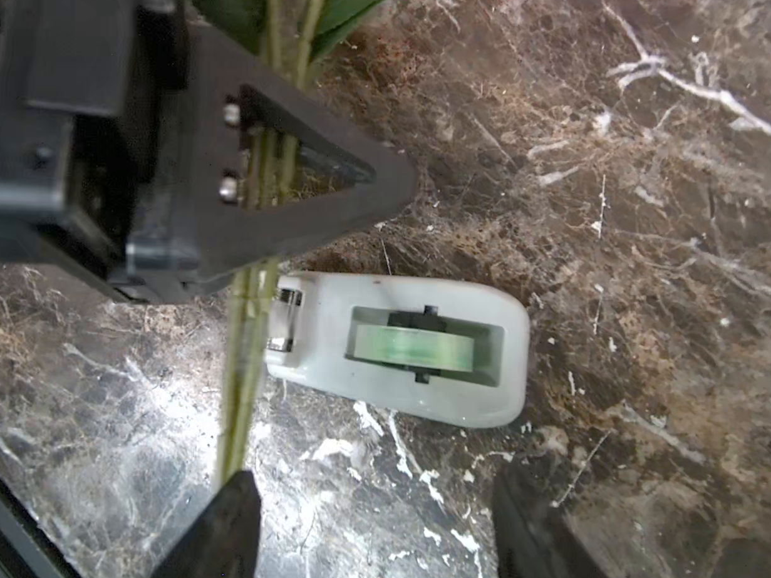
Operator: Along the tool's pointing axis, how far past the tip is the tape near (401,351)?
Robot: 7.1 centimeters
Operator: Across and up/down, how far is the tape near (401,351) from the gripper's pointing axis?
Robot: 1.0 centimeters to the right, then 2.1 centimeters down
